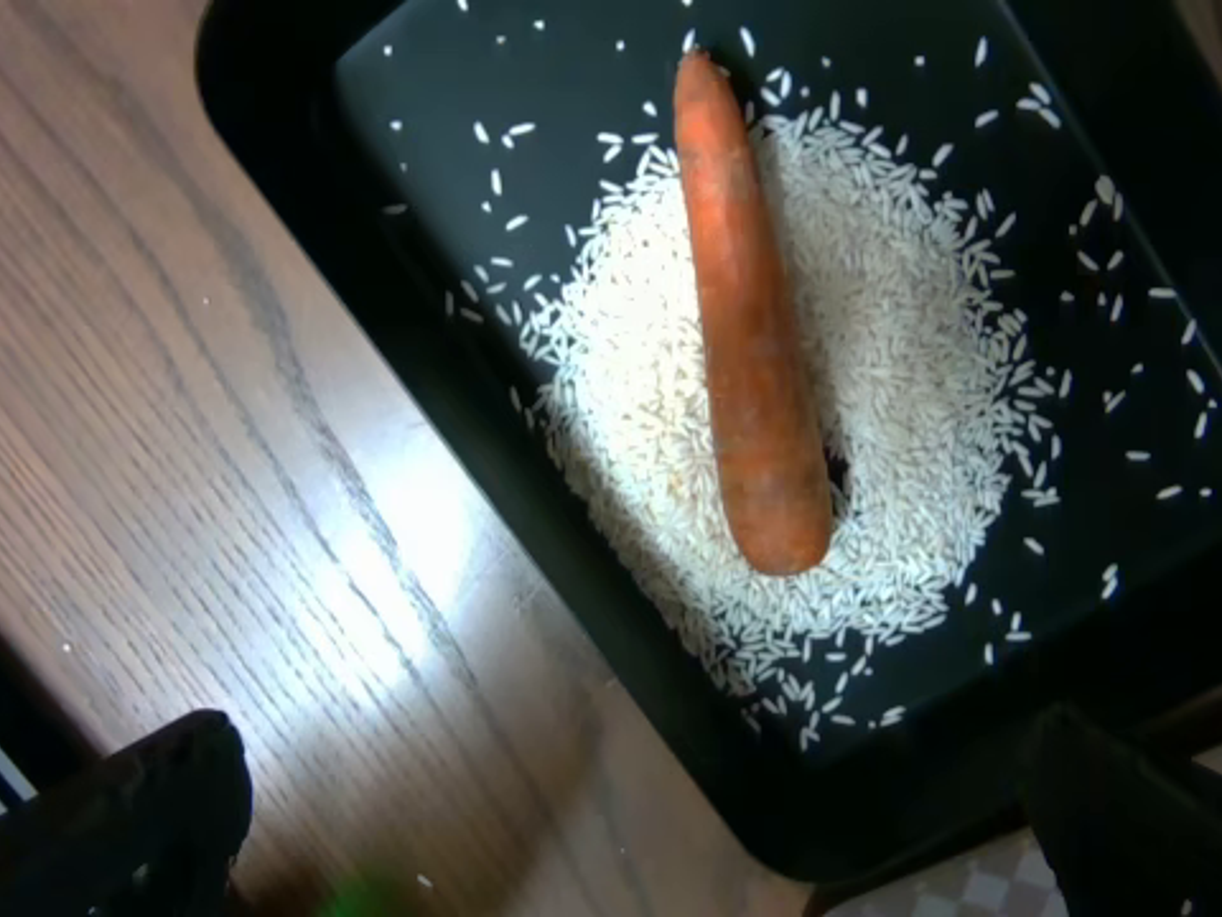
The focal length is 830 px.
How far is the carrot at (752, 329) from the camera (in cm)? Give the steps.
Physical span ≈ 13.0 cm
Opposite edges: (714, 64), (787, 574)
Span in the image = √((787 − 714)² + (574 − 64)²) = 515 px
Depth = focal length × physical span / span in the image = 830 × 13.0 / 515 = 21.0 cm
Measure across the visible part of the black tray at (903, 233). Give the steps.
Physical span ≈ 19.0 cm
Opposite edges: (485, 487), (1197, 56)
Span in the image = √((1197 − 485)² + (487 − 56)²) = 832 px
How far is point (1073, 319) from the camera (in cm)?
22.1
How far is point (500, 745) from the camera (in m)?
0.265
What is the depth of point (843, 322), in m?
0.225
